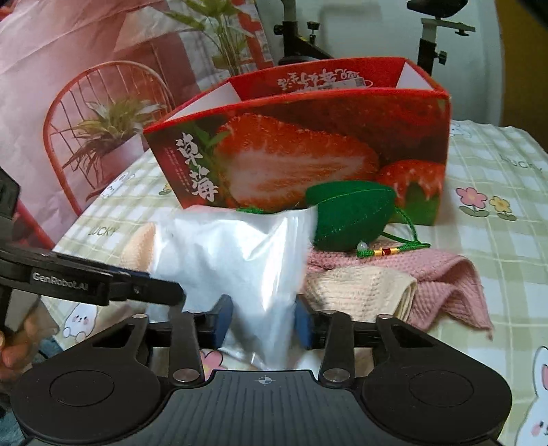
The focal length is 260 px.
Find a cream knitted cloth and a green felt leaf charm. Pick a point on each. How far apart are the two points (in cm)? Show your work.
Cream knitted cloth: pixel (363, 287), depth ~ 15.1 cm
Green felt leaf charm: pixel (348, 212), depth ~ 17.4 cm
Gap in the image plane ~ 5.0 cm
Depth gap = 17.4 - 15.1 = 2.3 cm
Straight-line distance = sqrt(gap in the image plane**2 + depth gap**2) = sqrt(5.0**2 + 2.3**2) = 5.5 cm
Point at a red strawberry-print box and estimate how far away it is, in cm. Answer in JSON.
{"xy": [307, 154], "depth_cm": 21.1}
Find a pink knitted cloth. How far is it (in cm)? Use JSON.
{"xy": [445, 281], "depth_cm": 14.6}
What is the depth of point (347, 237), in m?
0.180
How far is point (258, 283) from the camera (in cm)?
14.3
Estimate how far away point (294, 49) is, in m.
0.905
